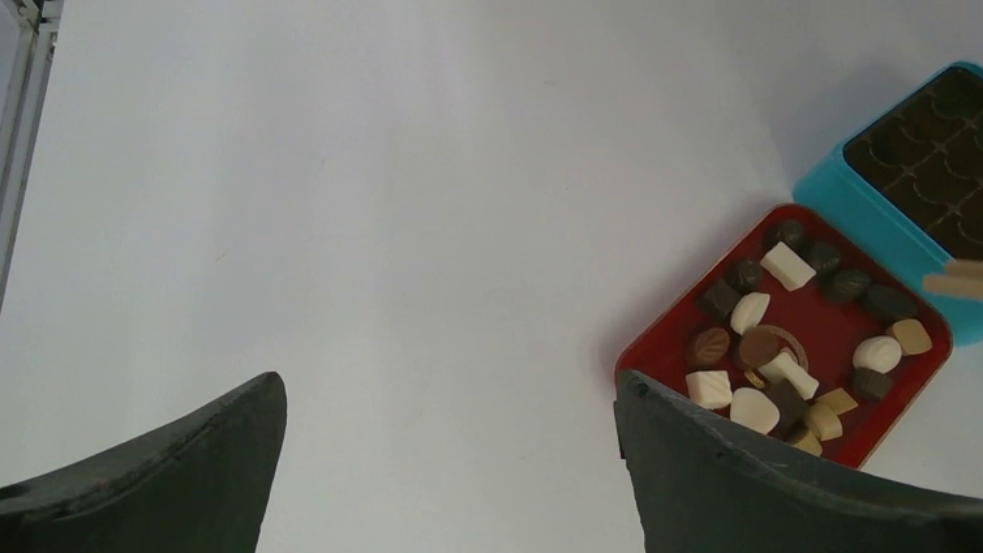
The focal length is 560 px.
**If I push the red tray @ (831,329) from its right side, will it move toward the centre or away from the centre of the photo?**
Toward the centre.

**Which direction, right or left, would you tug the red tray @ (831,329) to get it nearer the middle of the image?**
Left.

